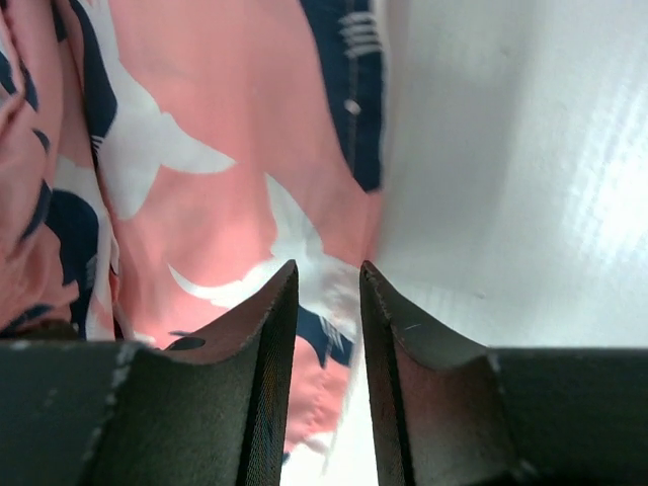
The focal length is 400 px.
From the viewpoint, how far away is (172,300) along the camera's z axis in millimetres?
180

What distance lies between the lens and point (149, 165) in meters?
0.153

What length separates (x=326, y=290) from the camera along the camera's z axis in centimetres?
15.7

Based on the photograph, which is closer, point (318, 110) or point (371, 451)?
point (318, 110)

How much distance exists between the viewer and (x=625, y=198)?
0.117 meters

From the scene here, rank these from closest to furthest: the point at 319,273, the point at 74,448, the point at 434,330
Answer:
1. the point at 74,448
2. the point at 434,330
3. the point at 319,273

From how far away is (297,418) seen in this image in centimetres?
18.9

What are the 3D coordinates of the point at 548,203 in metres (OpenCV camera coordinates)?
(0.066, -0.011, 0.125)

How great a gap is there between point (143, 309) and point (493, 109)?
0.174 m

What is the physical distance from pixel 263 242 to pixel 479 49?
100 millimetres

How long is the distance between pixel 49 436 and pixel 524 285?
0.459 feet

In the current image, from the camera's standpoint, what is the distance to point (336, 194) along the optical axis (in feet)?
0.458

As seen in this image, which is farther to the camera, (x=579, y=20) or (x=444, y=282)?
(x=444, y=282)

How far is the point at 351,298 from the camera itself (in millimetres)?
157

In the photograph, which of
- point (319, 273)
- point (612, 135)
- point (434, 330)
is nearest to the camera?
point (434, 330)

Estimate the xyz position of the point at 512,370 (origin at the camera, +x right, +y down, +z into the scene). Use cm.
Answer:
(1.4, 1.1, 3.3)

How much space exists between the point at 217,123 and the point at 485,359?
13.3 centimetres

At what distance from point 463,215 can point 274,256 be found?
7.4cm

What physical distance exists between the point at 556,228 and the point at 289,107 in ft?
0.317

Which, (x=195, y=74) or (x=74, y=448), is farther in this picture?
(x=195, y=74)

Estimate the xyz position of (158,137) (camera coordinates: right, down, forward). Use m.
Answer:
(-0.071, -0.039, 0.149)

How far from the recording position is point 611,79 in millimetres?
108

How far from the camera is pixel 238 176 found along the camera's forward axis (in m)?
0.148
